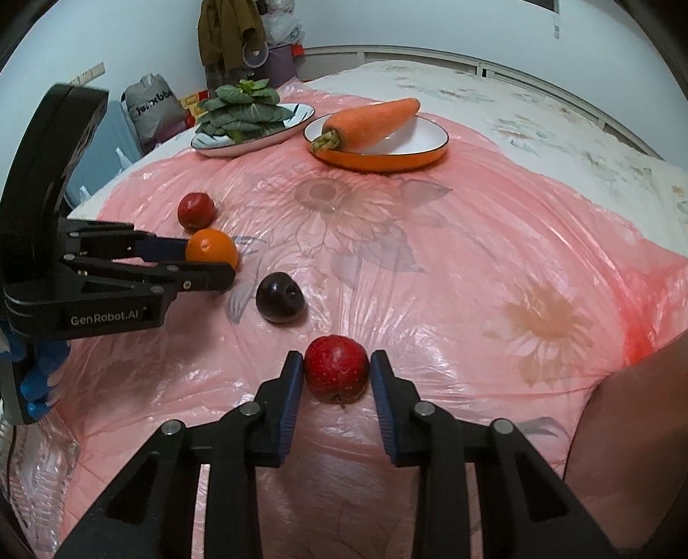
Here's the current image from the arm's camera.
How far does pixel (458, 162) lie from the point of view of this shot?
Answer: 9.9 in
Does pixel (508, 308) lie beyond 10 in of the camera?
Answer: no
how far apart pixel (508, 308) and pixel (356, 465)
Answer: 4.8 in
